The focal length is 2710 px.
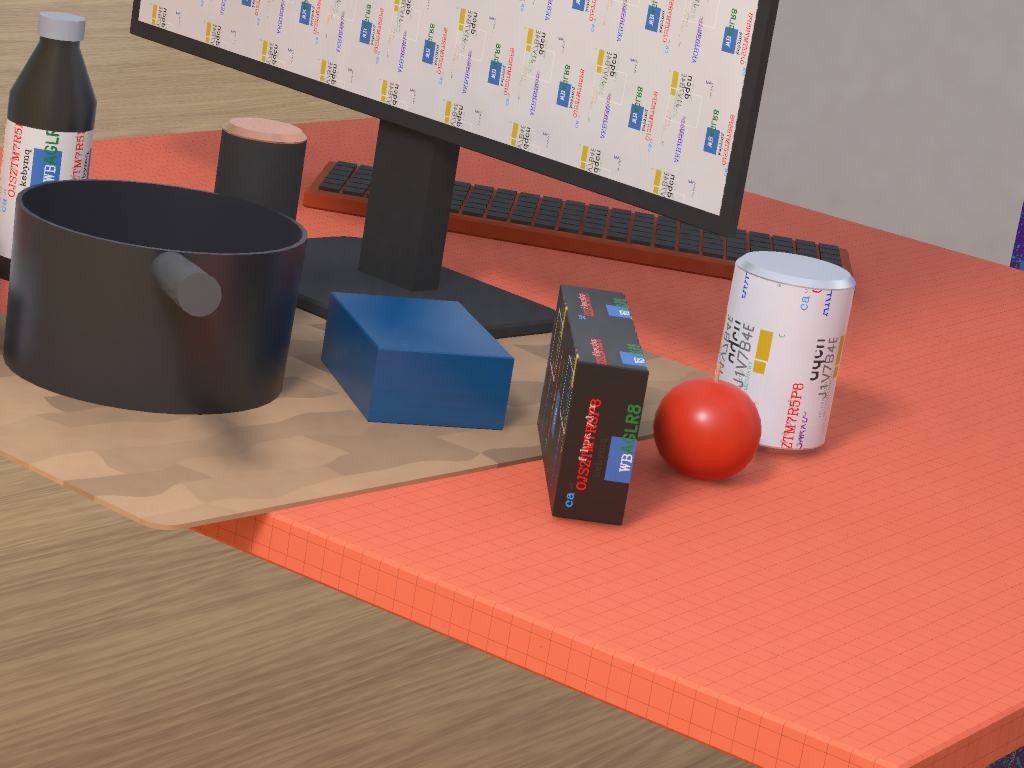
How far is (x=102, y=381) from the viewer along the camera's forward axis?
1.522 m

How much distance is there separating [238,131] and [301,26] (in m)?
0.243

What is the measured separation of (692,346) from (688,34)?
29.6cm

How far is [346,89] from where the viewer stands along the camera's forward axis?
1.864 m

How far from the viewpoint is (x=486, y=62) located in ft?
5.812

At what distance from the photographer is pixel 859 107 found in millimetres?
5737

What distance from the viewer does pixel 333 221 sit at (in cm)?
208.1

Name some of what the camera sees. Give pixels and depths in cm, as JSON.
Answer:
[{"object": "monitor", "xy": [506, 97], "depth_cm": 176.2}, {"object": "box", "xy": [591, 405], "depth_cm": 144.5}]

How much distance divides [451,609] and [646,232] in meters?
0.846

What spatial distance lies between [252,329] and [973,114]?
4.178m

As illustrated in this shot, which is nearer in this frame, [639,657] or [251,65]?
[639,657]

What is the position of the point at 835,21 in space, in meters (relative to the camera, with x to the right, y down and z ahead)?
(0.688, -0.771, 5.760)

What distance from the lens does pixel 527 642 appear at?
4.323 ft

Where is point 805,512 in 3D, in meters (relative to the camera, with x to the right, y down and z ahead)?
(0.168, 0.074, 1.551)

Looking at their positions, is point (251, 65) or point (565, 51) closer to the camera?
point (565, 51)

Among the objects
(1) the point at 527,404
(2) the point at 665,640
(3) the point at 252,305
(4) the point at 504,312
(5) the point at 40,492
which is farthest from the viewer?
(5) the point at 40,492

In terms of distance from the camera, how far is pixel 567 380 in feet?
4.857

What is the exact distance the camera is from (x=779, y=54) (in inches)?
231.14
